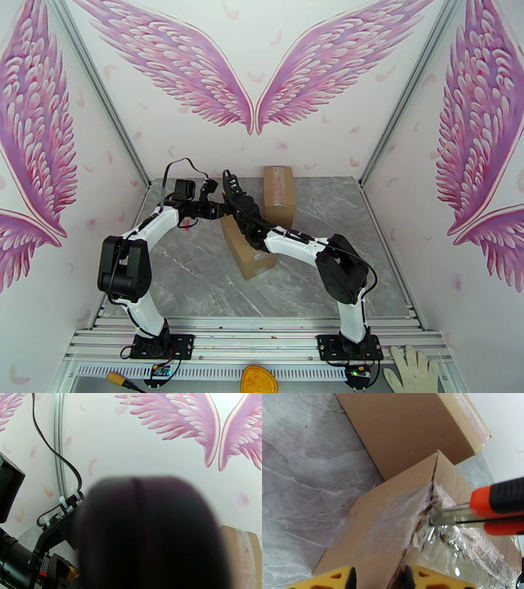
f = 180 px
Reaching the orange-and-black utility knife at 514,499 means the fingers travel 46 mm to the right, 55 mm up and 15 mm back.
